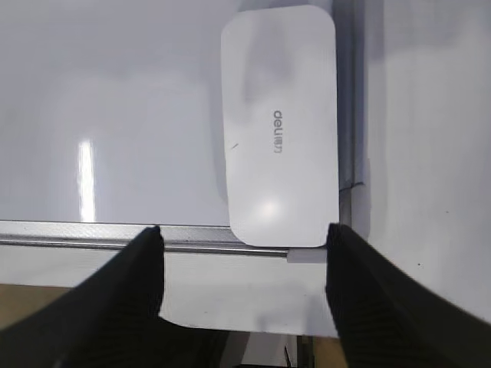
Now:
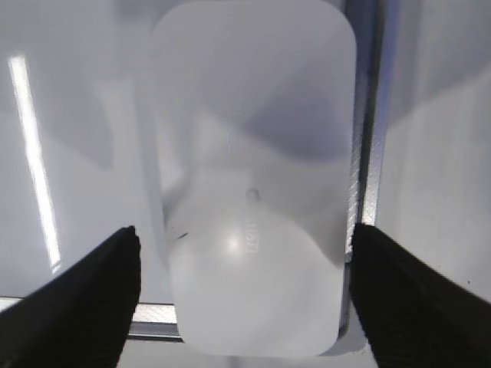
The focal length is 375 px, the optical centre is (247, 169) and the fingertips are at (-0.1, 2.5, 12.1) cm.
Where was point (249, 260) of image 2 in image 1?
[276, 159]
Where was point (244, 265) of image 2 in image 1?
[273, 163]
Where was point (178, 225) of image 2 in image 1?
[232, 139]
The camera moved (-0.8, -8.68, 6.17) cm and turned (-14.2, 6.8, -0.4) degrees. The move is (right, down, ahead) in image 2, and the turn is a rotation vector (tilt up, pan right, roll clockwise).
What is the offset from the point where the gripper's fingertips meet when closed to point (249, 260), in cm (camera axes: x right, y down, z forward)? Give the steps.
Same point in image 1: (276, 159)
Lens distortion: small
With the camera's turn undone = (276, 159) rotated by (14.2, -6.8, 0.4) degrees = (232, 63)
Shift in y = 63 − 260 = -197 px
Pixels from centre = 63 − 169 = -106 px
Depth = (focal length × move down − pixels from centre × move ahead) ÷ shift = (375 × (-8.68) − (-106) × 6.17) ÷ (-197) = (-3255 − (-654.02)) ÷ (-197) = -2600.98 ÷ (-197) = 13.2 cm
Right of the camera = (x − centre x) × depth ÷ focal length = (249 − 247) × 13.2 ÷ 375 = 0.1 cm
Down from the camera = (y − centre y) × depth ÷ focal length = (260 − 169) × 13.2 ÷ 375 = 3.2 cm
From the fingertips = (right, down, depth) − fingertips = (0.1, 3.2, 13.2) − (-0.1, 2.5, 12.1) = (0.2, 0.7, 1.1) cm
Would the fingertips close on that exact spot? maybe
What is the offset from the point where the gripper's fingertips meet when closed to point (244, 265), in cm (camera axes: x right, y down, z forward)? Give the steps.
Same point in image 1: (273, 163)
Lens distortion: small
With the camera's turn undone = (273, 163) rotated by (14.2, -6.8, 0.4) degrees = (229, 68)
Shift in y = 68 − 265 = -197 px
Pixels from centre = 68 − 169 = -101 px
Depth = (focal length × move down − pixels from centre × move ahead) ÷ shift = (375 × (-8.68) − (-101) × 6.17) ÷ (-197) = (-3255 − (-623.17)) ÷ (-197) = -2631.83 ÷ (-197) = 13.4 cm
Right of the camera = (x − centre x) × depth ÷ focal length = (244 − 247) × 13.4 ÷ 375 = -0.1 cm
Down from the camera = (y − centre y) × depth ÷ focal length = (265 − 169) × 13.4 ÷ 375 = 3.4 cm
From the fingertips = (right, down, depth) − fingertips = (-0.1, 3.4, 13.4) − (-0.1, 2.5, 12.1) = (0.0, 0.9, 1.3) cm
Would the fingertips close on that exact spot? maybe
